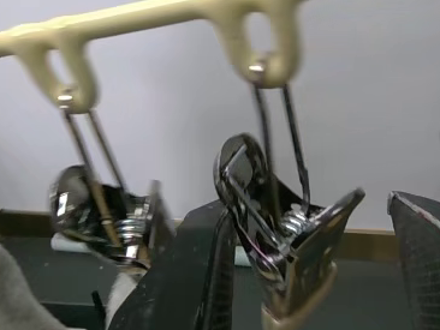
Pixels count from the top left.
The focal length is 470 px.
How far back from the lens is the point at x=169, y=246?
0.083 metres.
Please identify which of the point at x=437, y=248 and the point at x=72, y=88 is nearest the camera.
The point at x=437, y=248.
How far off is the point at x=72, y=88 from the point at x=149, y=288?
0.093 metres.
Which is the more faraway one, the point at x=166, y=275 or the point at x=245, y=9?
The point at x=245, y=9.
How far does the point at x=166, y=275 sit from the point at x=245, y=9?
0.072 metres.
